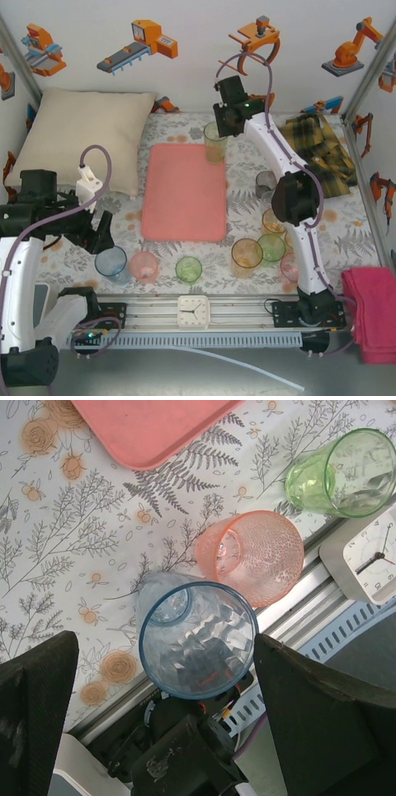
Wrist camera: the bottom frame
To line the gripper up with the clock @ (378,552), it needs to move 23.3 cm right.
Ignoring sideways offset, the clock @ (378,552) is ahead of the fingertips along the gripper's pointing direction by 18.5 cm.
